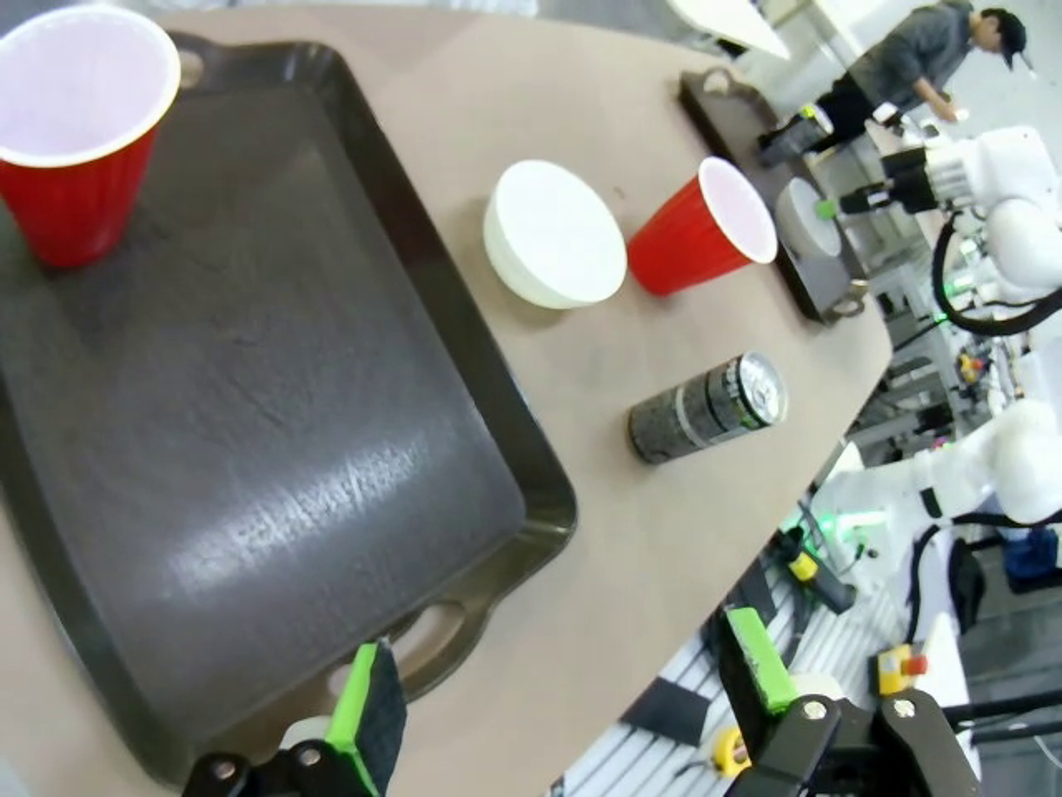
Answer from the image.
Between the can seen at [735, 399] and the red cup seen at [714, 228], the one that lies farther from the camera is the red cup.
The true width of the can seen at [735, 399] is 0.05 m.
